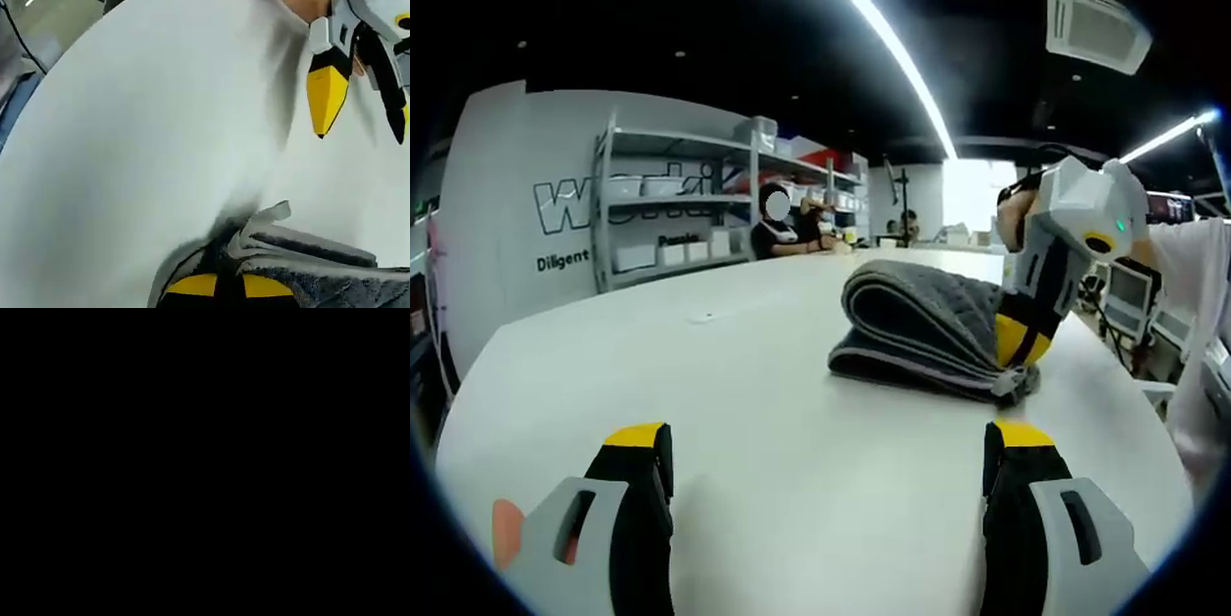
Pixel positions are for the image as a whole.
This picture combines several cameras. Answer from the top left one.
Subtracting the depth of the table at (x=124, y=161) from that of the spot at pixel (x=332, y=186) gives five centimetres.
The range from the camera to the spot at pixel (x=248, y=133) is sixteen centimetres.
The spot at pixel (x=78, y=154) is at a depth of twelve centimetres.
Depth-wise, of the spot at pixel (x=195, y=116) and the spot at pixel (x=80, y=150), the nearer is the spot at pixel (x=80, y=150).
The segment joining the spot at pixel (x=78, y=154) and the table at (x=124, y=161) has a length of three centimetres.
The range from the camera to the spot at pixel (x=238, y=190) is fifteen centimetres.
